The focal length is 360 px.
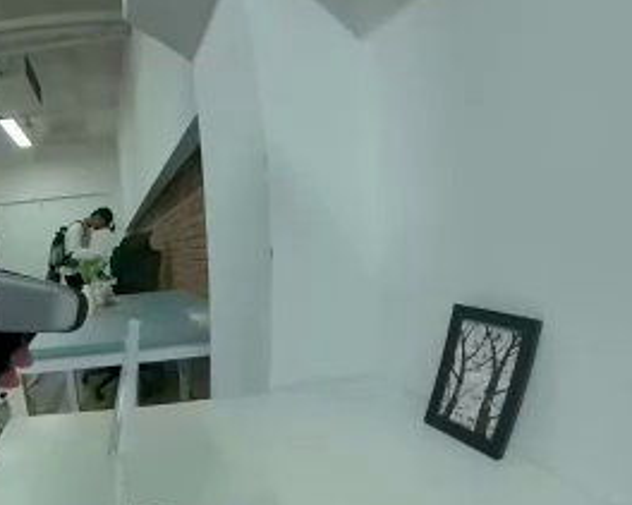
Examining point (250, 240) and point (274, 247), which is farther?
point (250, 240)

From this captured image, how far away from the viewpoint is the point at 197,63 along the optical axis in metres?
0.844

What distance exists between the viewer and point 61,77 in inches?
121.65

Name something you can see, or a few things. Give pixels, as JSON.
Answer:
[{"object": "card", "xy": [120, 410]}]

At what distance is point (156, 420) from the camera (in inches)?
16.13

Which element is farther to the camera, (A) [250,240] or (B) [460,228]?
(A) [250,240]

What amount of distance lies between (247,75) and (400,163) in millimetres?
266

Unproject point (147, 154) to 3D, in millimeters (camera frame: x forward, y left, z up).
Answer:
(2085, 965, 644)

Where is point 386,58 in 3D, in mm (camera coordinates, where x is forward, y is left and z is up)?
(592, -123, 293)

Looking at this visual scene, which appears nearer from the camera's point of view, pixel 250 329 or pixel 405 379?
pixel 405 379

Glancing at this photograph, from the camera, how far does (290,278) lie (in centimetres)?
56.3

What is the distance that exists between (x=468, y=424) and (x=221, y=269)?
21.79 inches

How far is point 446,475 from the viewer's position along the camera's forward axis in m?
0.361

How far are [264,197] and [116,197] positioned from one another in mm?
4451

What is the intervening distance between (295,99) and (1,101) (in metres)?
3.928

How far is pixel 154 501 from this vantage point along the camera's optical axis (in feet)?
0.839

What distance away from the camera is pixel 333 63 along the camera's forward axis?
607mm

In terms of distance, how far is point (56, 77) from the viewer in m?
3.059
